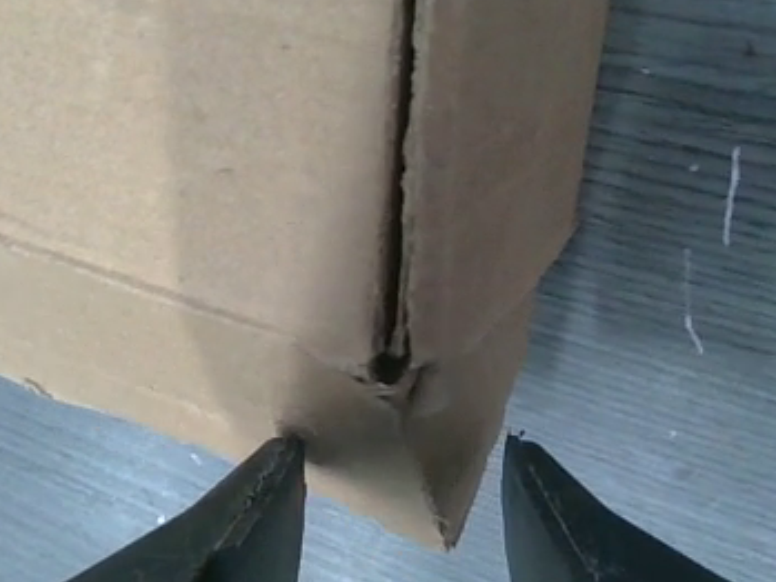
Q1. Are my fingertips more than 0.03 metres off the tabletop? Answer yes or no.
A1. yes

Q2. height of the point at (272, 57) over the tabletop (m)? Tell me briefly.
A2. The point at (272, 57) is 0.06 metres above the tabletop.

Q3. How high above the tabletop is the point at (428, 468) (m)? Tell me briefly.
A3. Measured up from the tabletop, the point at (428, 468) is at 0.05 metres.

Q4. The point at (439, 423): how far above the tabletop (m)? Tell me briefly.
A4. The point at (439, 423) is 0.05 metres above the tabletop.

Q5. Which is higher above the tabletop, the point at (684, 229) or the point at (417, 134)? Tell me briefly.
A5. The one that's higher is the point at (417, 134).

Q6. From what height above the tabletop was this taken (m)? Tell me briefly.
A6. The camera is 0.15 metres above the tabletop.

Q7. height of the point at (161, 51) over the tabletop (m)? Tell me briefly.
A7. Measured up from the tabletop, the point at (161, 51) is at 0.06 metres.

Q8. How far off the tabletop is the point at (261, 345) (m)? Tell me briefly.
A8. Relative to the tabletop, the height of the point at (261, 345) is 0.06 metres.

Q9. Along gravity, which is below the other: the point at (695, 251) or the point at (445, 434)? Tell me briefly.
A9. The one that's lower is the point at (695, 251).

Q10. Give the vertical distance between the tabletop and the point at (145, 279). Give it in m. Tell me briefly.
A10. Relative to the tabletop, the height of the point at (145, 279) is 0.06 metres.

